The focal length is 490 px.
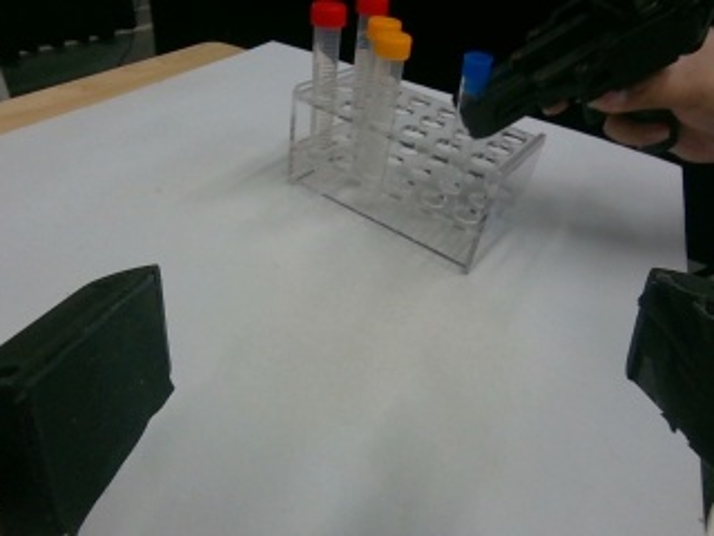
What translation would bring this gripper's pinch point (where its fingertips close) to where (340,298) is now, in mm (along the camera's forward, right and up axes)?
(169, -18, -10)

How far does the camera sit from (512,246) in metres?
0.347

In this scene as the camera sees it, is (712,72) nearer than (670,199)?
Yes

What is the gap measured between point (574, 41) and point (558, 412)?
216 millimetres

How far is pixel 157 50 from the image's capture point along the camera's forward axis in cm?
142.0

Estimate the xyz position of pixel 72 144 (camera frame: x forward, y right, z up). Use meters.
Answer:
(0.373, -0.222, 0.096)

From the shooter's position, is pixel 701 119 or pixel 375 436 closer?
pixel 375 436

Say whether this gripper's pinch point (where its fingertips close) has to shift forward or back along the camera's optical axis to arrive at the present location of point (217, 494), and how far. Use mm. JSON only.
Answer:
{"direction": "forward", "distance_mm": 75}

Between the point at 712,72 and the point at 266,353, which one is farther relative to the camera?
the point at 712,72

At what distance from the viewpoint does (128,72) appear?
1.788 ft

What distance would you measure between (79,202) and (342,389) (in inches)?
8.74

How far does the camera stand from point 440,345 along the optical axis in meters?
0.265

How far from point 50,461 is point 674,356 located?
0.092 m

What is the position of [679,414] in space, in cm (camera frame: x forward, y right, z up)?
(7.7, 5.1, -2.3)

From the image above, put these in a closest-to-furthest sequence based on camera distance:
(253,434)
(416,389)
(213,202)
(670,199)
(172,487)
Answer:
1. (172,487)
2. (253,434)
3. (416,389)
4. (213,202)
5. (670,199)

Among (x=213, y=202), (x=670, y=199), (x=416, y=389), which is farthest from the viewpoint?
(x=670, y=199)

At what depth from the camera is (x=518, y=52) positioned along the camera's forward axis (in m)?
0.304

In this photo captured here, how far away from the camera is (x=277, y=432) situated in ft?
0.696

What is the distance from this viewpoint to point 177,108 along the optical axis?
44.5cm

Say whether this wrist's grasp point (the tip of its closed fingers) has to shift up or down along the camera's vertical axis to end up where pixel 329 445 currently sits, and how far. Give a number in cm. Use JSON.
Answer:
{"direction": "down", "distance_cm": 7.0}

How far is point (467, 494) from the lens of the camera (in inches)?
7.95

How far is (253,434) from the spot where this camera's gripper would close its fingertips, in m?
0.128

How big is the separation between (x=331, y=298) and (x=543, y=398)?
0.125 metres

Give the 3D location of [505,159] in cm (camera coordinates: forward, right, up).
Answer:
(29.1, 8.9, 6.5)

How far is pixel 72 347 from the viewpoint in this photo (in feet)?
0.215

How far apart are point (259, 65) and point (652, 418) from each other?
51.1 centimetres

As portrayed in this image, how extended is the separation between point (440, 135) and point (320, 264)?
0.369 ft
